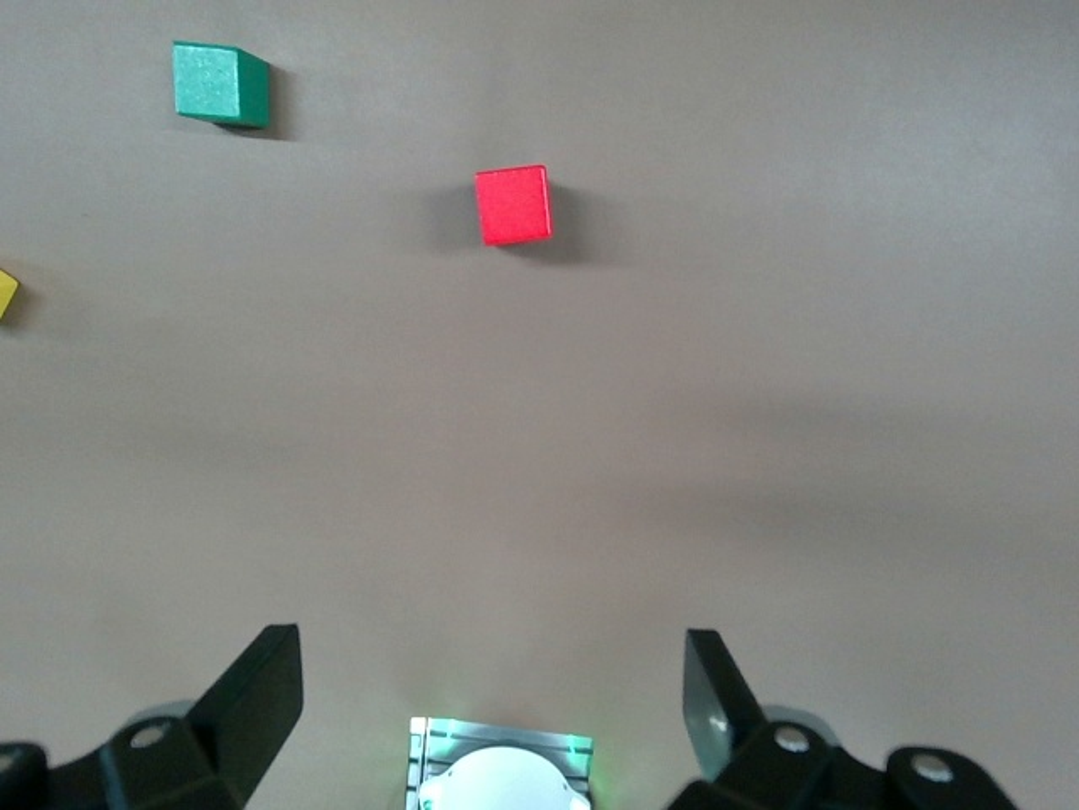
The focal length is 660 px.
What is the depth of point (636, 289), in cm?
55.7
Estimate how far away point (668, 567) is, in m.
0.631
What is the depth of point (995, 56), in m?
0.499
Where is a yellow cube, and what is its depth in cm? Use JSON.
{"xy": [9, 286], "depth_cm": 56.1}
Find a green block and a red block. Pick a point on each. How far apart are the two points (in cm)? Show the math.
Green block: pixel (223, 83), depth ≈ 47.2 cm
Red block: pixel (511, 194), depth ≈ 45.1 cm
Offset across the image ≈ 23.0 cm
Depth offset = 47.2 − 45.1 = 2.1 cm
Distance = √(offset across the image² + depth offset²) = √(23.0² + 2.1²) = 23.1 cm
